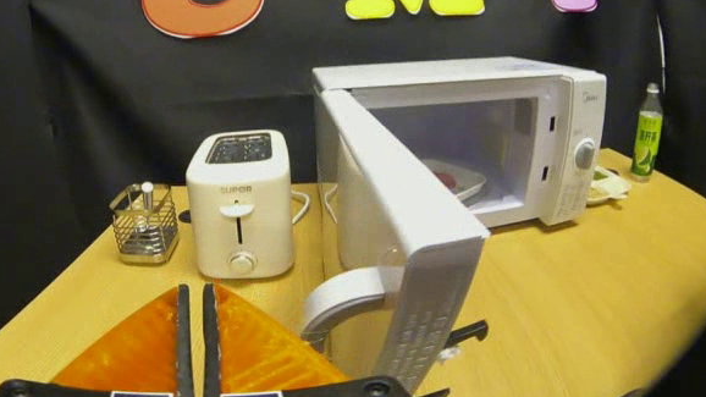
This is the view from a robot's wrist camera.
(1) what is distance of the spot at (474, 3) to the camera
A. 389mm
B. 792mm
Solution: B
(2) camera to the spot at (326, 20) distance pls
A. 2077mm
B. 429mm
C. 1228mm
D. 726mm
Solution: D
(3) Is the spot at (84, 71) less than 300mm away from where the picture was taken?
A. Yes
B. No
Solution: B
